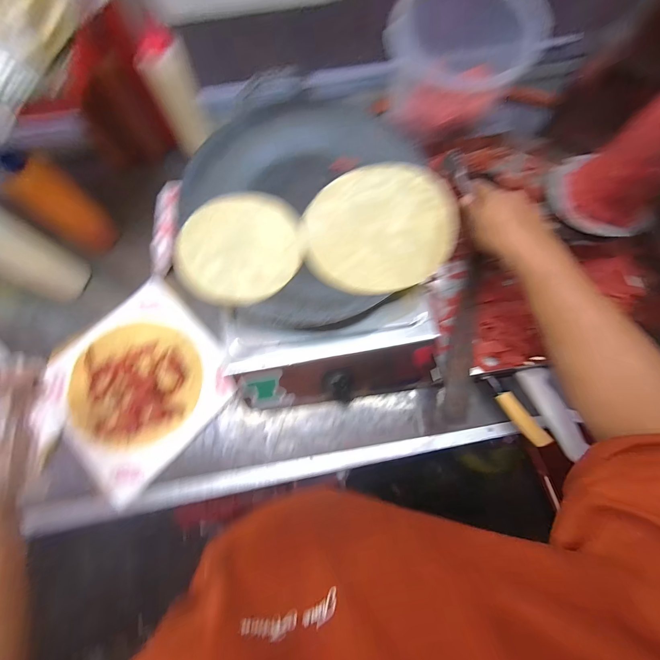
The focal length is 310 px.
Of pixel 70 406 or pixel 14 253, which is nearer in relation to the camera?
pixel 14 253

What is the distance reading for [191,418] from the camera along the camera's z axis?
496 millimetres

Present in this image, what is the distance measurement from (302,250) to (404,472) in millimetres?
1256

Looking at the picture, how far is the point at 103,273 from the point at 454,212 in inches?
23.85

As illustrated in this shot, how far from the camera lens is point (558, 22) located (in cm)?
78.7

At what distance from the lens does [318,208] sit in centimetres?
42.3

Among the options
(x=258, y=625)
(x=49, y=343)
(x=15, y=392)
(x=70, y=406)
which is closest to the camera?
(x=258, y=625)

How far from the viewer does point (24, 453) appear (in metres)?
0.329

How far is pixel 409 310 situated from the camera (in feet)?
1.414

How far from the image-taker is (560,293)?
0.338 metres

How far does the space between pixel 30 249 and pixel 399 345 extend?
564 mm

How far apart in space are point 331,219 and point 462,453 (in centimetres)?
120.6

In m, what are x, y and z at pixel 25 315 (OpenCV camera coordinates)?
(-0.543, -0.025, 0.559)

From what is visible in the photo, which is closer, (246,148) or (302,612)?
(302,612)

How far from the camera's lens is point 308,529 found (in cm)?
35.8

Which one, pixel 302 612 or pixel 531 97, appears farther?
pixel 531 97

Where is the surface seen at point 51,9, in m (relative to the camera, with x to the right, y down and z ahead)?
(-0.277, -0.319, 0.312)

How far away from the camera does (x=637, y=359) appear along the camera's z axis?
0.308 m

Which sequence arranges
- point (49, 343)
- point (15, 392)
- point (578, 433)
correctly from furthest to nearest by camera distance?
point (49, 343)
point (578, 433)
point (15, 392)

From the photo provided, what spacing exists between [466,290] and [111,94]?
661 mm

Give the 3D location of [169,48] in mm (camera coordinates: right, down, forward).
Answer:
(-254, -445, 495)

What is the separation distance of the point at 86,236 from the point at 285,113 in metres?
0.400

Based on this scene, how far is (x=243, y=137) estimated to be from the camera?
16.69 inches
